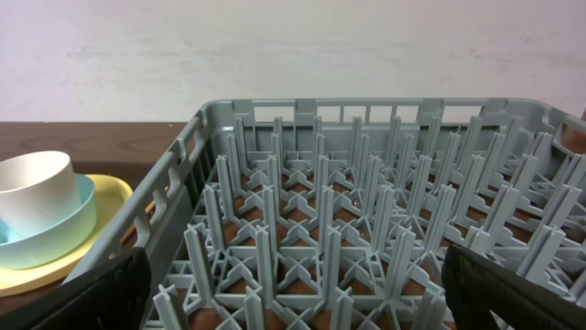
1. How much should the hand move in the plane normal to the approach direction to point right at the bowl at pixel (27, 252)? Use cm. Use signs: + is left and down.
(25.0, 12.1)
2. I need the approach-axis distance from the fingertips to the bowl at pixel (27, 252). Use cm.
14.5
